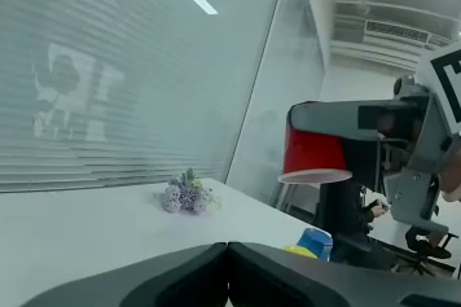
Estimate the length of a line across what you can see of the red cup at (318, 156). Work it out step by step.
Physical size ≈ 5.6 cm
Endpoints: (284, 153), (346, 160)
Size in pixels = √((346 - 284)² + (160 - 153)²) = 62 px
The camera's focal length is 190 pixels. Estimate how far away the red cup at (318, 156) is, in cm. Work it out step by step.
Depth = focal length × physical size / size in pixels = 190 × 5.6 / 62 = 17.2 cm
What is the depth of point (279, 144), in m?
1.824
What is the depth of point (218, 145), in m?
0.974
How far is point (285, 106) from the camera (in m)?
1.657
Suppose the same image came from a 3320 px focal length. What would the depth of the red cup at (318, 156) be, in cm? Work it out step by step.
Depth = focal length × physical size / size in pixels = 3320 × 5.6 / 62 = 299.9 cm
